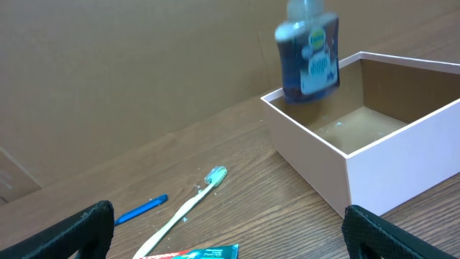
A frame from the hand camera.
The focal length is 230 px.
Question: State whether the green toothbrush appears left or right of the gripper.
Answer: left

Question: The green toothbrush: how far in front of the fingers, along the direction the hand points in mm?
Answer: 240 mm

